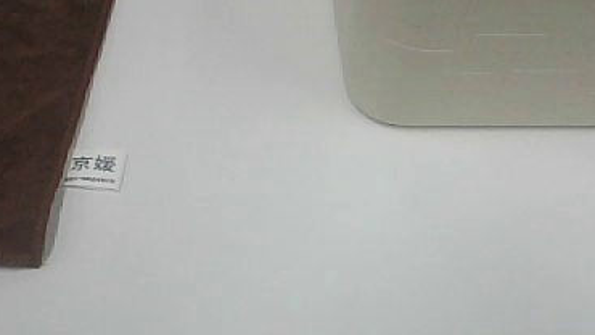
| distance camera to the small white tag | 0.442 meters. |
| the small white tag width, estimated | 0.030 meters. |
